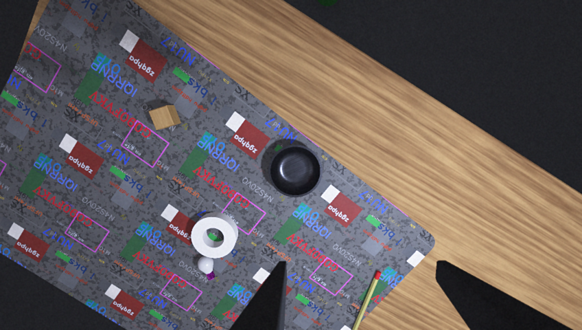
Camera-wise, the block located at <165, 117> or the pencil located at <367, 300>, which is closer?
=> the block
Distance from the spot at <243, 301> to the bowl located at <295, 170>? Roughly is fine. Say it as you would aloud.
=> twenty-four centimetres
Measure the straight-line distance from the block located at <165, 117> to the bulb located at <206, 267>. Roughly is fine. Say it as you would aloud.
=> twenty-two centimetres
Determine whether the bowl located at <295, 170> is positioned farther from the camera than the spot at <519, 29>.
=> no
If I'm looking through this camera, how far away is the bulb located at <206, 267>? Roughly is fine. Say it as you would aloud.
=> forty-one centimetres
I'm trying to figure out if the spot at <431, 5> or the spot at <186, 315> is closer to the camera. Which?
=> the spot at <186, 315>
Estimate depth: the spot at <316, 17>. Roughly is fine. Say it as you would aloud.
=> one hundred three centimetres
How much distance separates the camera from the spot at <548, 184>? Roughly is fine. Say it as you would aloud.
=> forty-one centimetres
